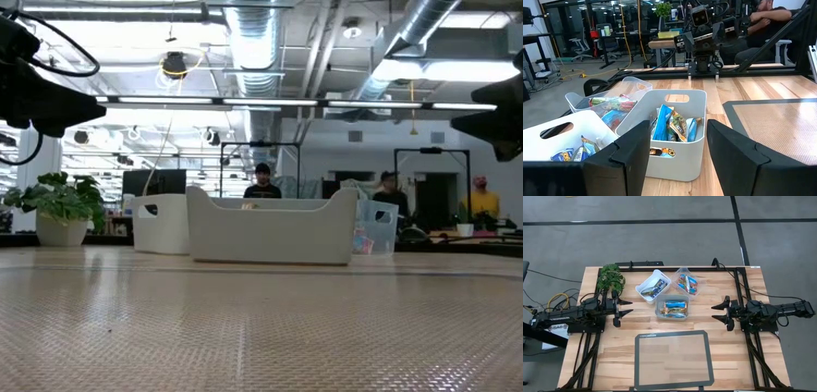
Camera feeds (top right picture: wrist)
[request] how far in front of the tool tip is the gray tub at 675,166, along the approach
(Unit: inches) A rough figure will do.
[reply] 4 in.
